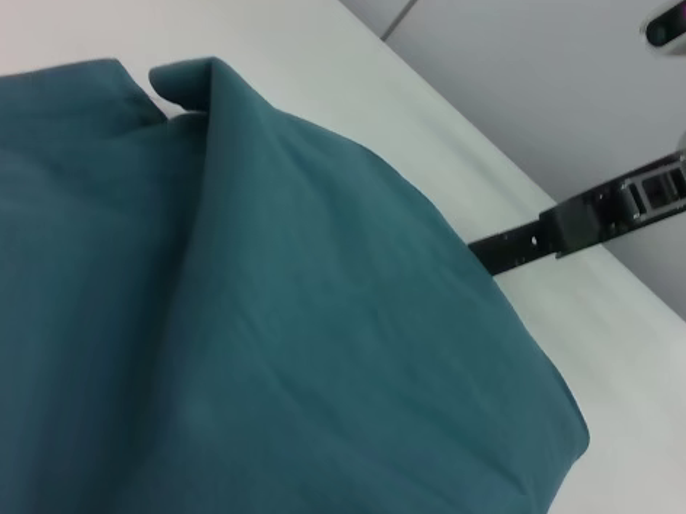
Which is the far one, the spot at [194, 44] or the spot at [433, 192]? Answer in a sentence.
I think the spot at [433, 192].

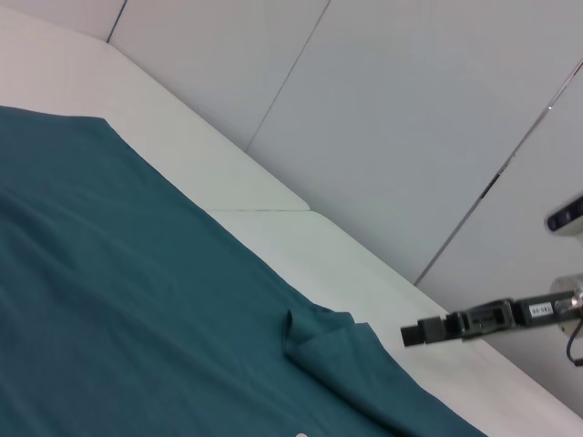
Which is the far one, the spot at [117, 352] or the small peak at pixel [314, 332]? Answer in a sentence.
I think the small peak at pixel [314, 332].

